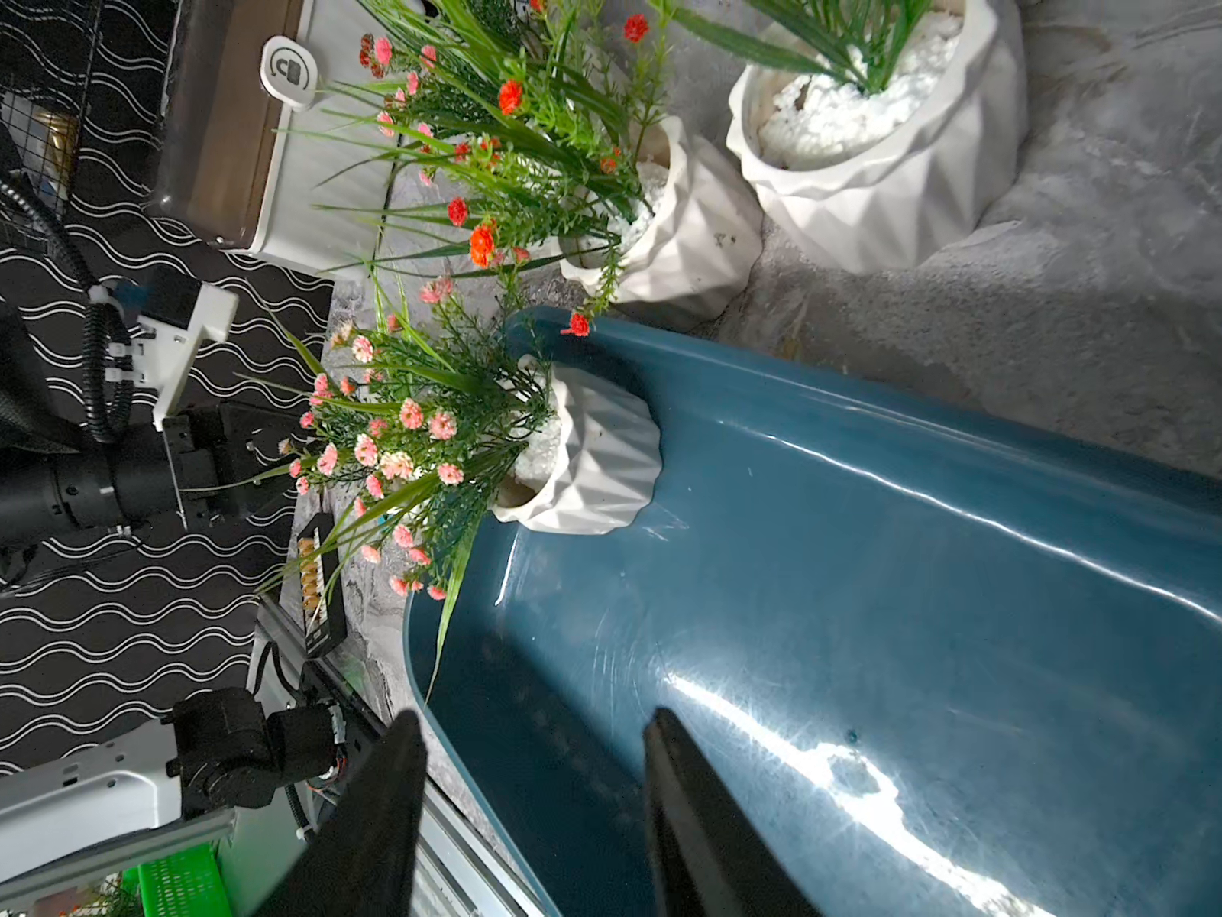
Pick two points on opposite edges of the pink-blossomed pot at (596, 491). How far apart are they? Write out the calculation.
Actual size ≈ 8.3 cm
Opposite edges: (560, 532), (620, 387)
Apparent size = sqrt((620 - 560)^2 + (532 - 387)^2) = 157 px
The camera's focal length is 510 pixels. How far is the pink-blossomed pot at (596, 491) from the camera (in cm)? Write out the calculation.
Depth = focal length * actual size / apparent size = 510 * 8.3 / 157 = 27.0 cm
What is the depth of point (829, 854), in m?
0.220
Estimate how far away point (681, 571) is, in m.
0.286
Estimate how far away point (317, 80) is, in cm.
52.2
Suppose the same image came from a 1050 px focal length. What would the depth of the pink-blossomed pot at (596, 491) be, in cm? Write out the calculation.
Depth = focal length * actual size / apparent size = 1050 * 8.3 / 157 = 55.5 cm
